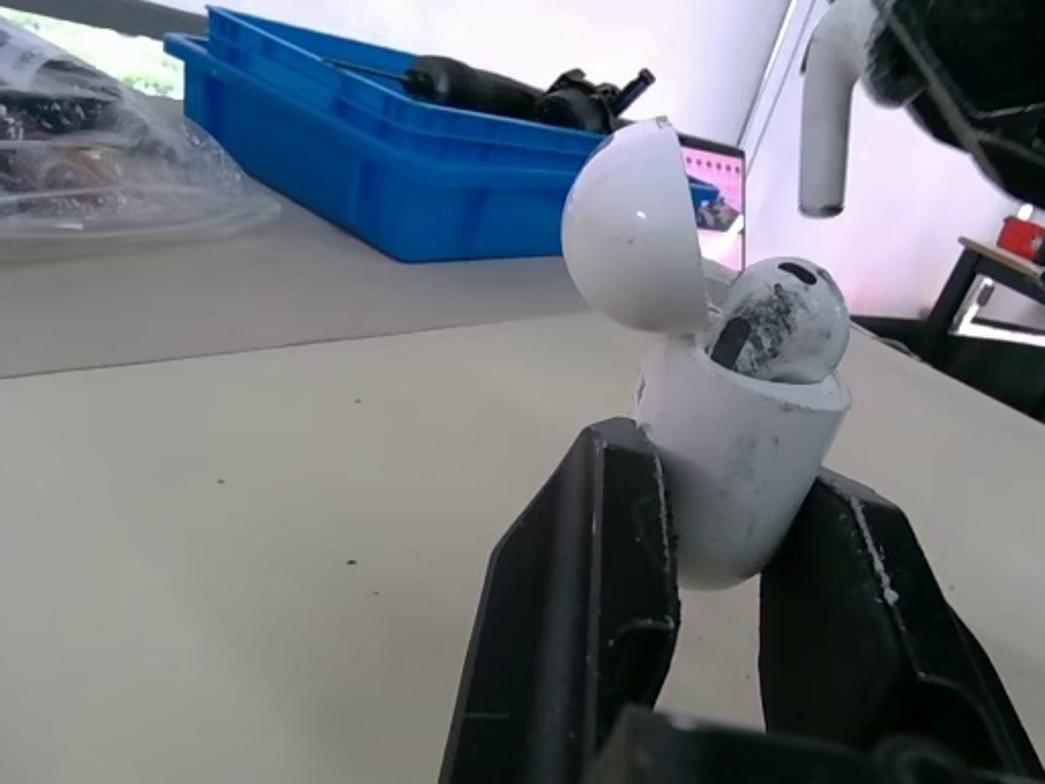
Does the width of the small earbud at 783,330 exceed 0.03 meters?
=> no
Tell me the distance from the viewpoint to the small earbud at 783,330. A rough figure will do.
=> 3 inches, roughly.
